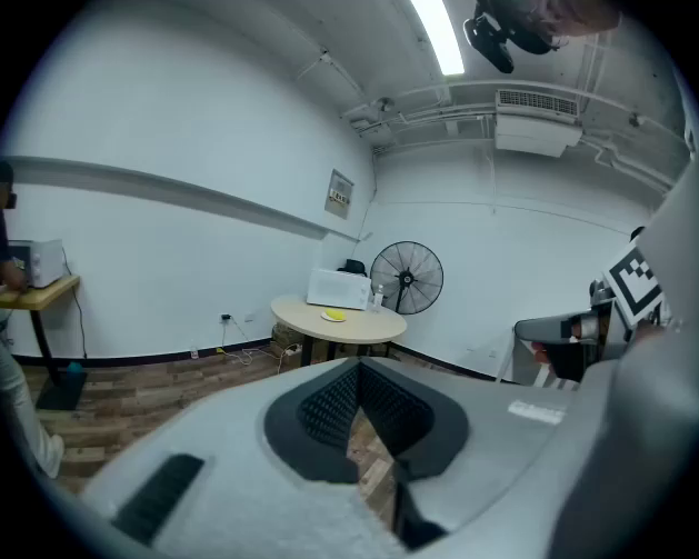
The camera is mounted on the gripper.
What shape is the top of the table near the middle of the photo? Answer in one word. Round
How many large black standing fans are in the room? There is one large black fan.
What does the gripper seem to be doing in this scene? Approaching a table to handle something
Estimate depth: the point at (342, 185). 2.10 m
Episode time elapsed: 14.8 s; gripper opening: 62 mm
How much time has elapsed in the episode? 14.8 s
